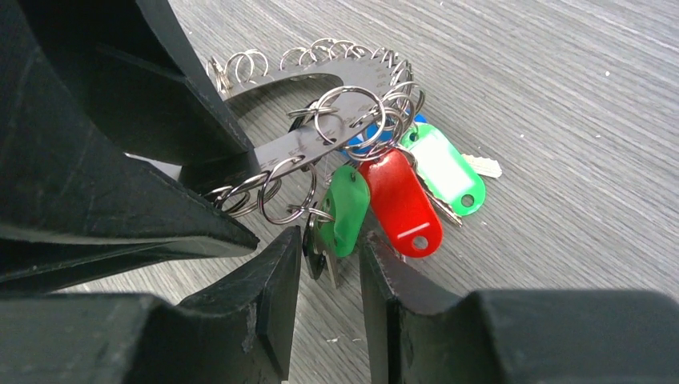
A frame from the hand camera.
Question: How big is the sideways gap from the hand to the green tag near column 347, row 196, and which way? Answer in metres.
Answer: Right: 0.008 m

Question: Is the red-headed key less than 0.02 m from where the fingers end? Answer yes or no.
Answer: No

